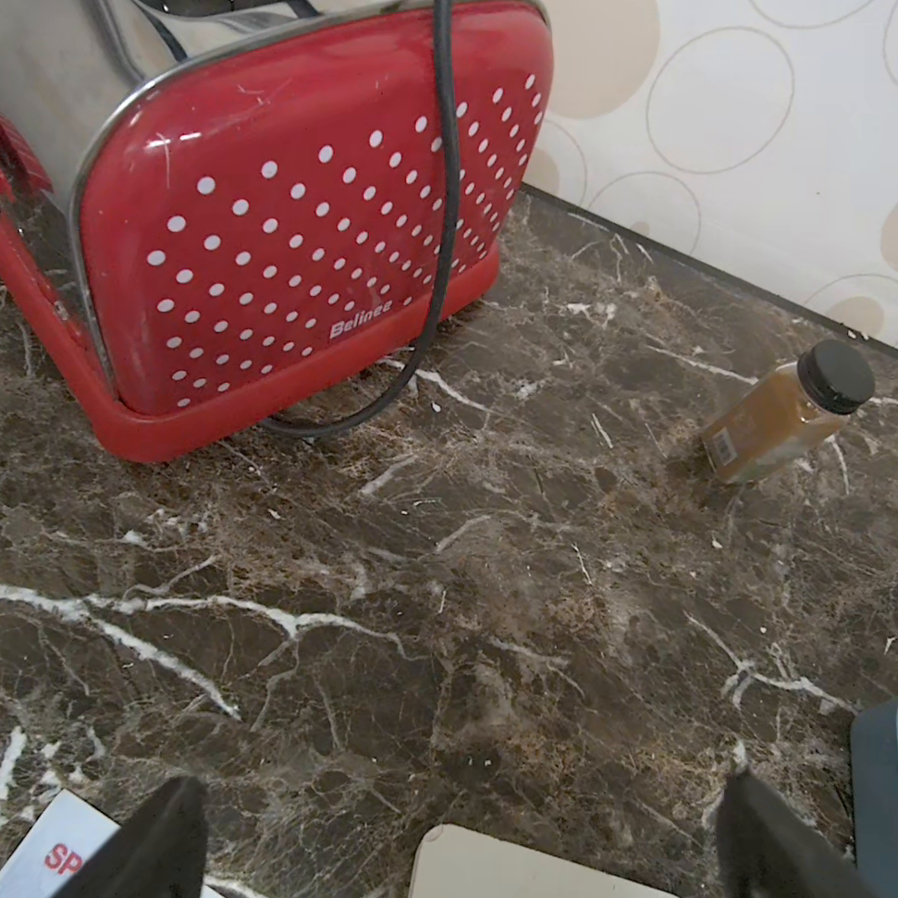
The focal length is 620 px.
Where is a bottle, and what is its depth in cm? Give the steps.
Pixel: (801, 401)
Opposite edges: (762, 378), (812, 446)
Apparent span = √((812 − 762)² + (446 − 378)²) = 84 px
Physical span ≈ 5.0 cm
Depth = focal length × physical span / apparent span = 620 × 5.0 / 84 = 36.9 cm
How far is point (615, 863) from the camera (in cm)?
31.2
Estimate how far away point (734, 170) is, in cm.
51.2
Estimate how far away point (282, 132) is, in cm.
21.8
